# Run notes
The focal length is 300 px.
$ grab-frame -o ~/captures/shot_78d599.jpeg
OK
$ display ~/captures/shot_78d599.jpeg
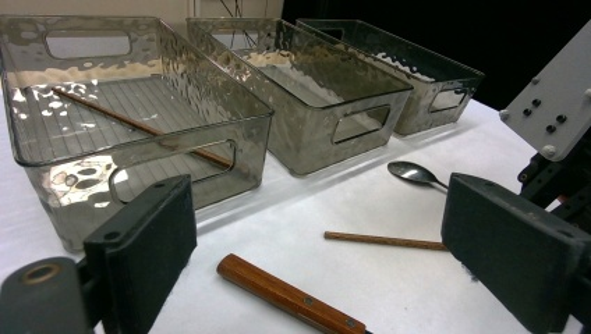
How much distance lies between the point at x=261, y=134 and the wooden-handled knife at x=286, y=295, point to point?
11.6 centimeters.

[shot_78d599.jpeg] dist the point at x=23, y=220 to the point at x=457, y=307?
30.9 centimeters.

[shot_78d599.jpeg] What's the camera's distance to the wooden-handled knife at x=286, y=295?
18.5 centimeters.

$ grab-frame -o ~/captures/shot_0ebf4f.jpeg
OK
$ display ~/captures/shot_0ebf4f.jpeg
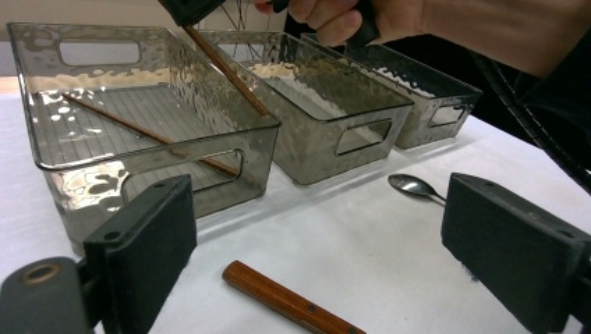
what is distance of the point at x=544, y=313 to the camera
6.2 centimeters.

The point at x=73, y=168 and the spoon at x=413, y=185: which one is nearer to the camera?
The point at x=73, y=168.

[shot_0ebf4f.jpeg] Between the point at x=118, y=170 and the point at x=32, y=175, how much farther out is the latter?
7.0 centimeters.

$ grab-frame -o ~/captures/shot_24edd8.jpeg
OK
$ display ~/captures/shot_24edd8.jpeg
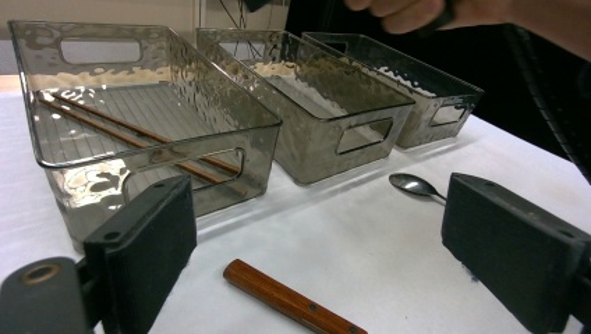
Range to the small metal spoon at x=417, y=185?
33.6 centimeters.

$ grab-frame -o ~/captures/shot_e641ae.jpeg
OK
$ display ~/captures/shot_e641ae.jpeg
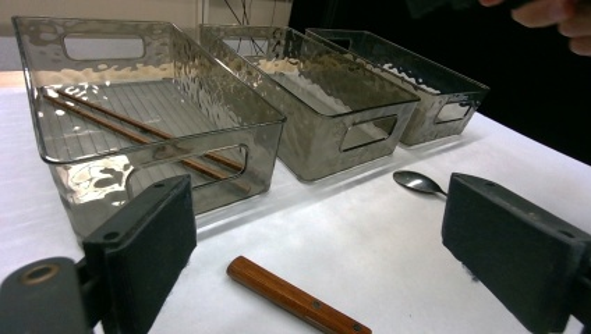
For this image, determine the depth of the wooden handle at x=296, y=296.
18.9 centimeters.

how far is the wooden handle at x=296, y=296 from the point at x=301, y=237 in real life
6.1 centimeters.

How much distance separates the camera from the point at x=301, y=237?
24.4 centimeters.

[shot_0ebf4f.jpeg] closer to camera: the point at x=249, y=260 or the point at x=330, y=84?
The point at x=249, y=260.

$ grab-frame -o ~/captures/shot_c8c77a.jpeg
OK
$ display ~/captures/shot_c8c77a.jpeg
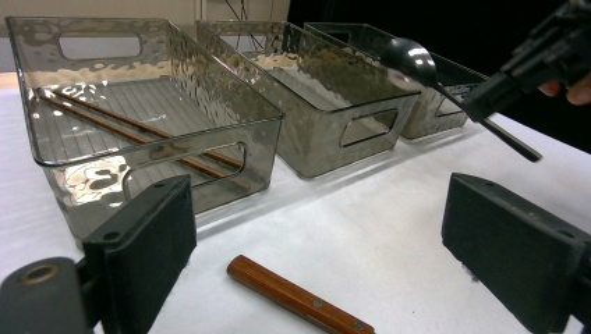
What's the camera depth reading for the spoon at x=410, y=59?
30.1 centimeters.

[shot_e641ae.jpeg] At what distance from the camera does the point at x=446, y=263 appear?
25.3 centimeters.

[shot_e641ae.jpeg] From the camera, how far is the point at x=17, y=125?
28.4 centimeters.

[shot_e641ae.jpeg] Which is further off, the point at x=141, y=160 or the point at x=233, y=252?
The point at x=233, y=252.

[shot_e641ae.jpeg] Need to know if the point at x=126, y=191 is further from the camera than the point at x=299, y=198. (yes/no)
No.

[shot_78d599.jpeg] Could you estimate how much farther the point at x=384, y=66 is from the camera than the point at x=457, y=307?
16.9 centimeters.

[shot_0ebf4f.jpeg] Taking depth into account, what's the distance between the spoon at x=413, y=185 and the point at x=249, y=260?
20.7 centimeters.

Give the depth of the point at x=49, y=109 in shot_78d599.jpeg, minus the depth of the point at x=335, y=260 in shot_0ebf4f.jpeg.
7.3 centimeters.

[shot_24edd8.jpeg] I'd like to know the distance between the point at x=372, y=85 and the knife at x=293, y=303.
29.4 centimeters.

